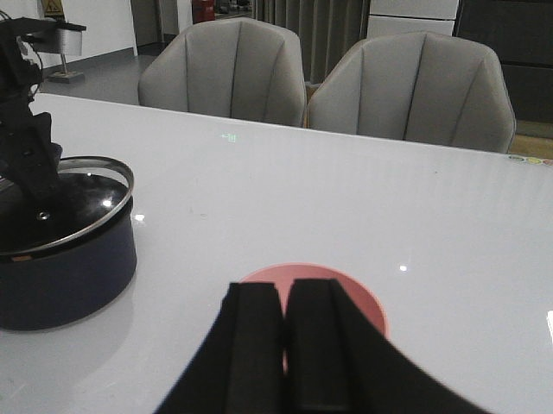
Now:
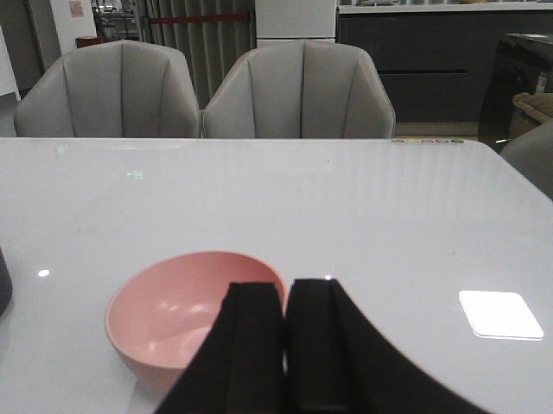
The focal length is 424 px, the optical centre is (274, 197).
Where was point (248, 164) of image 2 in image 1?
[350, 163]
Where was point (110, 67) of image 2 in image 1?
[227, 44]
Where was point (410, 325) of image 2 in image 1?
[507, 376]
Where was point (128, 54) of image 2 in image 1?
[245, 33]
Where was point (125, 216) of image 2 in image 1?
[232, 203]
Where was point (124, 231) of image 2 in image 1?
[230, 218]
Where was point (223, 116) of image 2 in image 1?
[328, 104]
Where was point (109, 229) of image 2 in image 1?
[217, 214]
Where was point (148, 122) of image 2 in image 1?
[255, 101]
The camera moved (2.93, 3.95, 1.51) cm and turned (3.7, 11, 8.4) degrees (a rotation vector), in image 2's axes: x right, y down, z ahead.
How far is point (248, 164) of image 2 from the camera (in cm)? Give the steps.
Same point in image 1: (350, 163)
Lens distortion: small
With the camera's turn undone = (350, 163) rotated by (-3.7, -11, -8.4) degrees = (264, 186)
Shift in y = 186 - 164 = 22 px
Pixels from centre = 186 - 197 = -11 px
Depth = (focal length × move down - pixels from centre × move ahead) / shift = (424 × 3.95 - (-11) × 1.51) / 22 = (1674.8 - (-16.61)) / 22 = 1691.41 / 22 = 76.9 cm
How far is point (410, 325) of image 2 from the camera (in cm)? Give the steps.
Same point in image 1: (507, 376)
Lens distortion: small
With the camera's turn undone = (507, 376) rotated by (-3.7, -11, -8.4) degrees = (438, 363)
Shift in y = 363 - 325 = 38 px
Pixels from centre = 363 - 197 = 166 px
Depth = (focal length × move down - pixels from centre × move ahead) / shift = (424 × 3.95 - 166 × 1.51) / 38 = (1674.8 - 250.66) / 38 = 1424.14 / 38 = 37.5 cm
